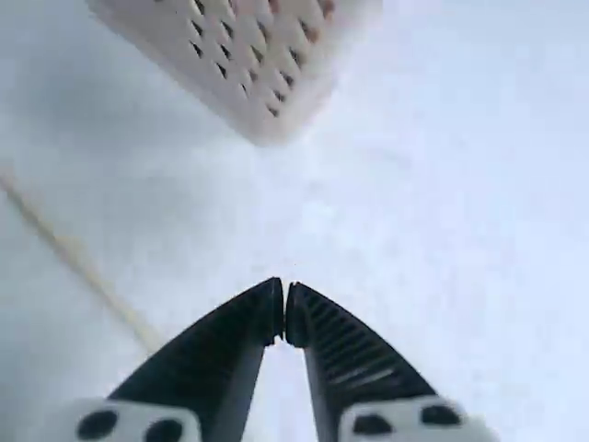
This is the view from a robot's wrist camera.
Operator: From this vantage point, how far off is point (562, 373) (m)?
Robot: The camera sees point (562, 373) at a depth of 0.258 meters.
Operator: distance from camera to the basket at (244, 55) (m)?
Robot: The camera is separated from the basket at (244, 55) by 0.178 meters.
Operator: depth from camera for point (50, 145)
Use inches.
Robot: The distance from the camera to point (50, 145) is 8.1 inches.
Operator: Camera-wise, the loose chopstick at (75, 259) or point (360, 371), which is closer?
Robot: Checking the loose chopstick at (75, 259) against point (360, 371), the one with less depth is point (360, 371).
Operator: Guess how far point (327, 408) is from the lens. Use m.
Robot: The camera sees point (327, 408) at a depth of 0.081 meters.
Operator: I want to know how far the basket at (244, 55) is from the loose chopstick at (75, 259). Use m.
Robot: Straight-line distance, the basket at (244, 55) to the loose chopstick at (75, 259): 0.123 meters.
